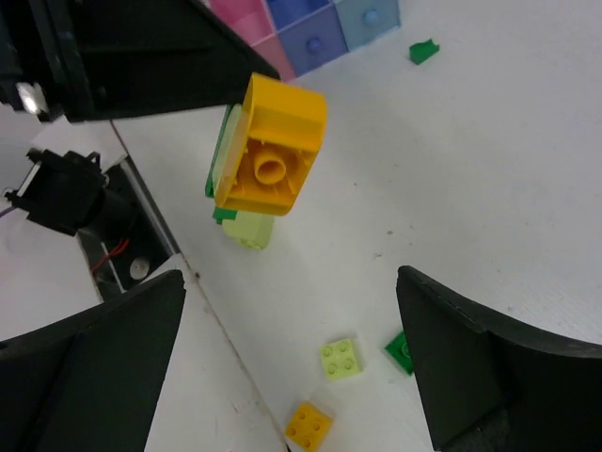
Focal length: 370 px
[request] With a dark bar growing down from the image's top, would the yellow plastic brick seen at (x=280, y=127) stay uncovered longer than the small green lego seen at (x=340, y=360)?
[reply] No
[request] If this photo were rotated 180 degrees, which would then sit nearer the bottom edge, the small green lego seen at (x=340, y=360) or the yellow plastic brick seen at (x=280, y=127)?
[reply] The yellow plastic brick
